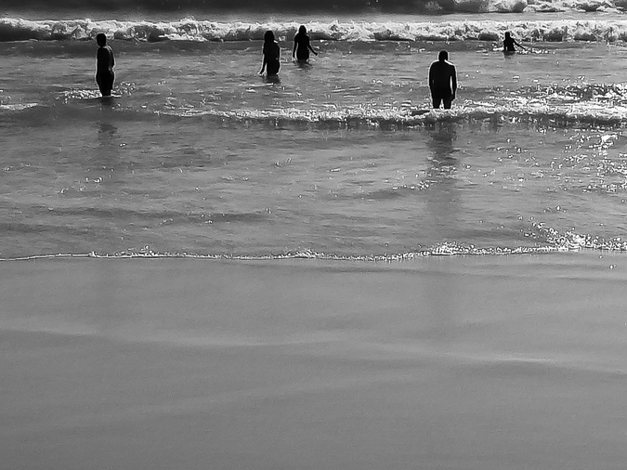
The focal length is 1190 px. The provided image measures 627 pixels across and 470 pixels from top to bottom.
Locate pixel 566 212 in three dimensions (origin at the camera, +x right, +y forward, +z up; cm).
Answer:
(248, 1217, 23)

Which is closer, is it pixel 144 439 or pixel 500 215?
pixel 144 439

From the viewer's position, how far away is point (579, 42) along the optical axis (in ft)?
135

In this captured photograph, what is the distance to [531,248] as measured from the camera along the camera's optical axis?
10367 mm

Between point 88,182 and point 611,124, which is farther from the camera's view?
point 611,124

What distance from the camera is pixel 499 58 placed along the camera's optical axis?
33.9 metres

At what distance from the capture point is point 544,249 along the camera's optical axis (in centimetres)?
1034

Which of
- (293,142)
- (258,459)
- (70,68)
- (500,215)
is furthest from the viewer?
(70,68)

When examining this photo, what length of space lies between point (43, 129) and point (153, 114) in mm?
2284

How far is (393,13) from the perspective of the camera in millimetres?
52566

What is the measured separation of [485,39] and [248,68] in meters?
13.3

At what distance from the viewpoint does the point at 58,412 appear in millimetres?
5864

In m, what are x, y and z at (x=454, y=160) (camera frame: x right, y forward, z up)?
(1.82, 15.89, 0.98)

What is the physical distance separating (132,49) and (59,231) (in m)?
26.4

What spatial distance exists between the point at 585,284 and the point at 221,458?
4421 millimetres

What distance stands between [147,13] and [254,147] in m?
34.0

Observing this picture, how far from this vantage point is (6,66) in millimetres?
29612

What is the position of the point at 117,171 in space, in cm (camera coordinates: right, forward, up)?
(-240, 1444, 78)

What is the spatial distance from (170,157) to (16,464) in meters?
10.8

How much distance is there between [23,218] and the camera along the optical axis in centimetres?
1134

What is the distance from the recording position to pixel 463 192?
13216mm

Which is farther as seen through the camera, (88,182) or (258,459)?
(88,182)

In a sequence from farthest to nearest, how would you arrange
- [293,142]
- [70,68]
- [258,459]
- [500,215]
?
[70,68]
[293,142]
[500,215]
[258,459]
